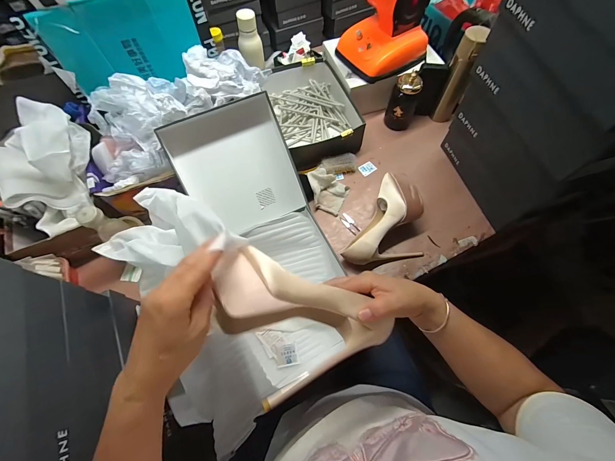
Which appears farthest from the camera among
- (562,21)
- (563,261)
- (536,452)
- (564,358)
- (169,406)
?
(564,358)

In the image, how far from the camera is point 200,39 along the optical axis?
2.205 ft

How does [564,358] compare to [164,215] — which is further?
[564,358]

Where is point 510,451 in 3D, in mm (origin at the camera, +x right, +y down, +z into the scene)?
(183, 199, 247)

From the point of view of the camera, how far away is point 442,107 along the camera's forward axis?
793 millimetres

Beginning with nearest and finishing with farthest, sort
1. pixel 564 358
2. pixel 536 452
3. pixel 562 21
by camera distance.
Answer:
pixel 536 452
pixel 562 21
pixel 564 358

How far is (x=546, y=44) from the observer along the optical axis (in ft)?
1.32

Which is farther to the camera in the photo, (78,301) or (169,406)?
(169,406)

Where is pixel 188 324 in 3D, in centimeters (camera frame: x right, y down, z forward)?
(-11.1, 8.8, 25.6)

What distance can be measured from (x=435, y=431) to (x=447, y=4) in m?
1.06

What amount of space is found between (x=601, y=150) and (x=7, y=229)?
3.580 feet

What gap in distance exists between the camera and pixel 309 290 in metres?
0.33

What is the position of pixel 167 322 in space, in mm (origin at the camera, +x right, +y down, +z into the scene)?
(-122, 80, 238)

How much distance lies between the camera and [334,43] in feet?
2.65

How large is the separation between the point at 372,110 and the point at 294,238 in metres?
0.49

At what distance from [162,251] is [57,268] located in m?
0.35

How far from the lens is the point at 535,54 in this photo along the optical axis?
0.43 meters

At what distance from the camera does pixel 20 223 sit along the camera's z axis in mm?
594

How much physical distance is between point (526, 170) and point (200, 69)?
28.84 inches

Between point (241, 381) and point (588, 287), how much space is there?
2.919 feet

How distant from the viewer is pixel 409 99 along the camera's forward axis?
2.425ft

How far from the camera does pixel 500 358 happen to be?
13.83 inches
